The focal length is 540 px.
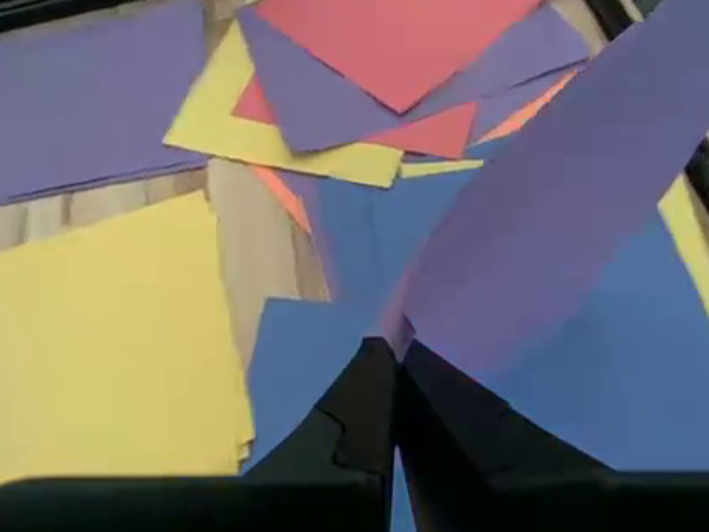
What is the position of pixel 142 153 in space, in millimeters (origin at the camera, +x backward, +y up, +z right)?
(-525, 110, -206)

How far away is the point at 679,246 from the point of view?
42.9cm

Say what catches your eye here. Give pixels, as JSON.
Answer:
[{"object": "lifted thin purple paper sheet", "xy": [601, 168]}]

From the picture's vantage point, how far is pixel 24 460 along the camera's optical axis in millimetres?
399

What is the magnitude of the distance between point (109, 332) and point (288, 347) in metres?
0.151

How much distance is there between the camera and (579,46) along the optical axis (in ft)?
1.737

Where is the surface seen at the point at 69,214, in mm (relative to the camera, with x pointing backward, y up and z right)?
(-502, 48, -267)

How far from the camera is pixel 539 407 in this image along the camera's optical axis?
0.385 metres

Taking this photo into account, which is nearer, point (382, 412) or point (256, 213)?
point (382, 412)

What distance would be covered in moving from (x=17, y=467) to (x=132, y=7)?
0.503m

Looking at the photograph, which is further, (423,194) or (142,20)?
(142,20)

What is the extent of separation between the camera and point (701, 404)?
0.375 m

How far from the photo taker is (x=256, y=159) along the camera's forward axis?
1.667ft

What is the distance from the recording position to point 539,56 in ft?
1.737

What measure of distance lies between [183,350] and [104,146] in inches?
9.49

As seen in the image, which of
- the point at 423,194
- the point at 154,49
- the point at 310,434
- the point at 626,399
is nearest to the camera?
the point at 310,434

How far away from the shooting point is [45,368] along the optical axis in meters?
0.432

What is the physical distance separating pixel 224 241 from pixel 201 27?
0.278m
